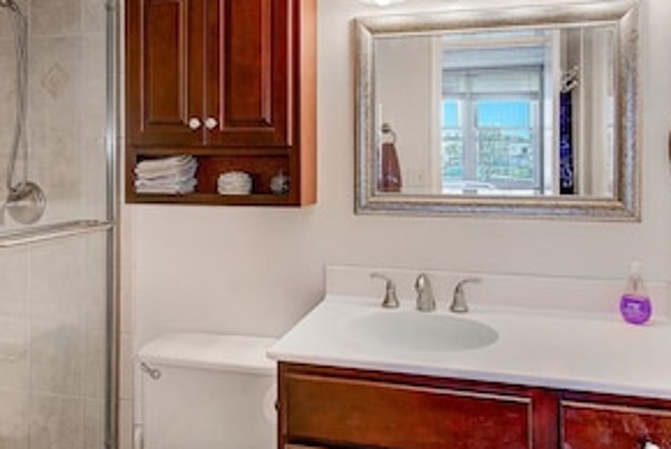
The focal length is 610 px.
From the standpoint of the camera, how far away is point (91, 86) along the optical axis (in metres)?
2.14

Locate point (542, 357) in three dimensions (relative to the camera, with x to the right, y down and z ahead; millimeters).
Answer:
(510, 318, 1546)

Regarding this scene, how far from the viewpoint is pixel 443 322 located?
1.91m

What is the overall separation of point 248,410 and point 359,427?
52 cm

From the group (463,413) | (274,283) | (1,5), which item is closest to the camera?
(463,413)

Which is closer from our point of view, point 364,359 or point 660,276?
point 364,359

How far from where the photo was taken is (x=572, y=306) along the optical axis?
1904 mm

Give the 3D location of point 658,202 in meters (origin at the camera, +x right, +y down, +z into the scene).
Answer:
(0.97, -0.08, 1.83)

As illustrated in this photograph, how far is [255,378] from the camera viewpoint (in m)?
1.93

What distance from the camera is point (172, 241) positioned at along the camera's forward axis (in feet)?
7.39

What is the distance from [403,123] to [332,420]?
0.96m

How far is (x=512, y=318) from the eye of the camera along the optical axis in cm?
189

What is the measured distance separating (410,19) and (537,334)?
3.45 feet

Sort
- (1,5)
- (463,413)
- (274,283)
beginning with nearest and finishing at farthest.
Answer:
(463,413), (1,5), (274,283)

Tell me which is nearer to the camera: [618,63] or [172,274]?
[618,63]

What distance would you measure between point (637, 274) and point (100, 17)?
2.00 m

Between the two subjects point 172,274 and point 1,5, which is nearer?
point 1,5

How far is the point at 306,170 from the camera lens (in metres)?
1.99

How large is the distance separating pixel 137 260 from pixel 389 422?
121 centimetres

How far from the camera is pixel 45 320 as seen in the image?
6.67 ft

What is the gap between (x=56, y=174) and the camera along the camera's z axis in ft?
6.67

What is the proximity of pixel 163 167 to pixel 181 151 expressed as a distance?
0.08 m

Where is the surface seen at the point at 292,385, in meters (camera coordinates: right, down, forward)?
(-0.11, 0.40, 1.61)
